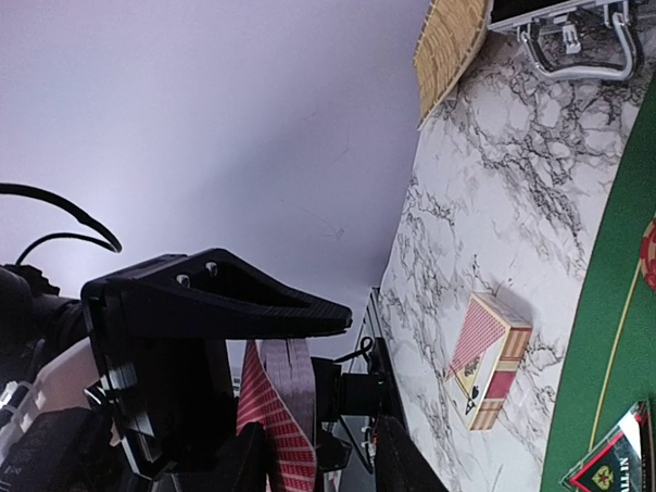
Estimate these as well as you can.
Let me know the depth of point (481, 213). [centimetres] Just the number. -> 32.3
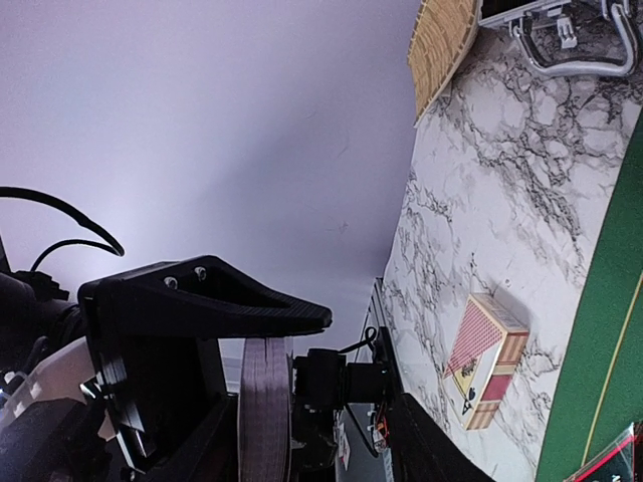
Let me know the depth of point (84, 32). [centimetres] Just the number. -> 43.0
